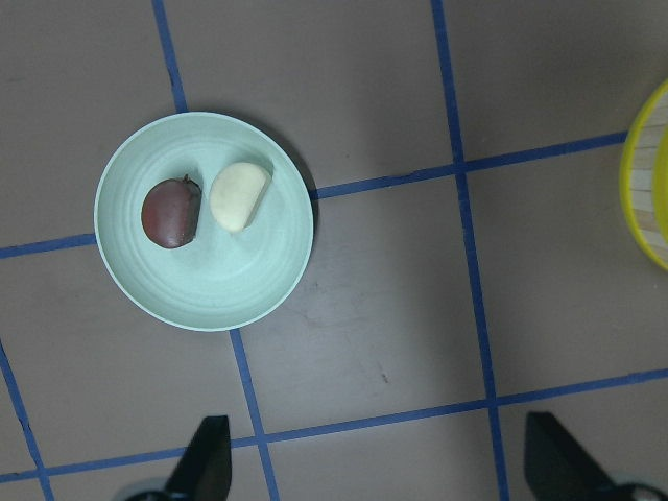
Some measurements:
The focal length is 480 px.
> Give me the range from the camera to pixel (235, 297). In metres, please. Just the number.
0.469
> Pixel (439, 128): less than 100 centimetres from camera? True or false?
True
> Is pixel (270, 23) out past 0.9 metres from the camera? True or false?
False
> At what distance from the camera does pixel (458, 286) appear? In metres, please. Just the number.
0.470
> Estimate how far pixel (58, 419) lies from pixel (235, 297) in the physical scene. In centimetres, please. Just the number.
23.6
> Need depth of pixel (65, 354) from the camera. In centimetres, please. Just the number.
49.0
